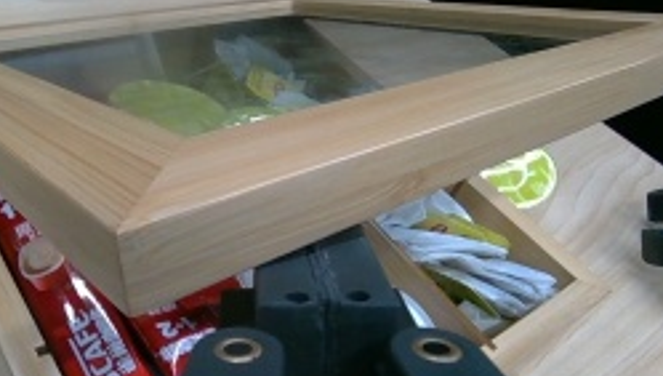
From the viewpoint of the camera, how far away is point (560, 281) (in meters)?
0.27

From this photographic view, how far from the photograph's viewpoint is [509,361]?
222 millimetres

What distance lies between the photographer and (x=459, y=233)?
0.27 metres

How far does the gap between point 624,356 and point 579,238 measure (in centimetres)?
9.4

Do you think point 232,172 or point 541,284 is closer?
point 232,172

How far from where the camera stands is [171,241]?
7.3 centimetres

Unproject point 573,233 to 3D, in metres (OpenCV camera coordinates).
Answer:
(0.164, 0.032, 0.424)

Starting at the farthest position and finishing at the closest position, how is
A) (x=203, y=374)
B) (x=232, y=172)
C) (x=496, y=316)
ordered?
(x=496, y=316), (x=232, y=172), (x=203, y=374)

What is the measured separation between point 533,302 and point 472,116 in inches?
6.45

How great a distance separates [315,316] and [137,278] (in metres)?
0.02

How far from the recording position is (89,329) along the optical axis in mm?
167

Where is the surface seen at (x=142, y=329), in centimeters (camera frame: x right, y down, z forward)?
(-5.9, 4.4, 17.2)

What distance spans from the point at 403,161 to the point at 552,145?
1.441 feet

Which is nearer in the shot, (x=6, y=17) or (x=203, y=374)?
(x=203, y=374)

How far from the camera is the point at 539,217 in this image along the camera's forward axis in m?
0.42

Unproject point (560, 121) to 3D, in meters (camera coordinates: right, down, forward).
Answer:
(0.056, -0.016, 0.153)

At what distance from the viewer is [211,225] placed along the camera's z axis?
3.03 inches

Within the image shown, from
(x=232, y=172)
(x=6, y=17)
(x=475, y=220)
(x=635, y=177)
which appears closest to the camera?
(x=232, y=172)

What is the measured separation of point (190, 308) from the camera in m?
0.18

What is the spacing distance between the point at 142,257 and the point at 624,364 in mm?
346

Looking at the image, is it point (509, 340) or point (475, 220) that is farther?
point (475, 220)

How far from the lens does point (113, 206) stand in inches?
2.88

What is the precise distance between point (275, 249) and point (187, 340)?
102 mm
